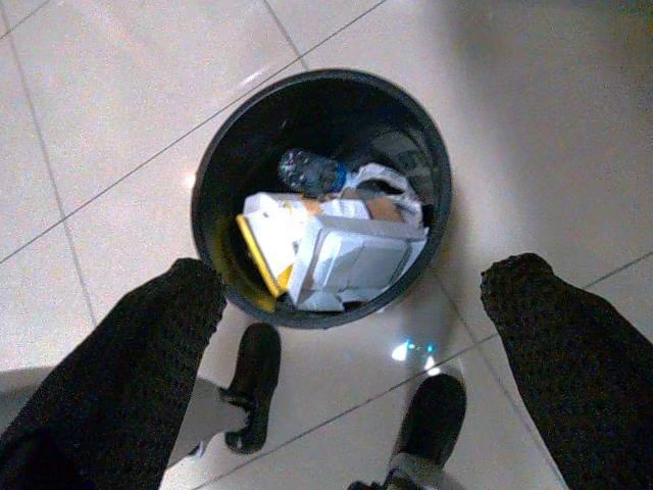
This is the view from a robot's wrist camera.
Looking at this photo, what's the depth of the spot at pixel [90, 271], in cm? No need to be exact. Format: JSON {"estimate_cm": 76}
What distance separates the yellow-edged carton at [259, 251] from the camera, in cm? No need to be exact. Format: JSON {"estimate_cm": 46}
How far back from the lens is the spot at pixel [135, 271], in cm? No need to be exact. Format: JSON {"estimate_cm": 73}
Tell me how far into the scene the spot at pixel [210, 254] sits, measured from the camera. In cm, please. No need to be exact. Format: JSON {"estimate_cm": 41}
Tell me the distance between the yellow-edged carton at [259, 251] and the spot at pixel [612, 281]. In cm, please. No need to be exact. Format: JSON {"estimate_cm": 44}
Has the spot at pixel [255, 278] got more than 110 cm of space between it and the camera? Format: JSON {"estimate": false}
